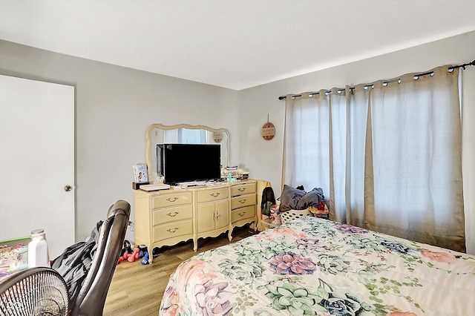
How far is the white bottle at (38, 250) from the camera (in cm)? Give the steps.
Opposite edges: (35, 229), (39, 267)
Physical size: about 16.9 cm
Apparent size = sqrt((39 - 35)^2 + (267 - 229)^2) = 38 px
Focal length: about 250 px
Distance from the camera = focal length * physical size / apparent size = 250 * 16.9 / 38 = 111.2 cm
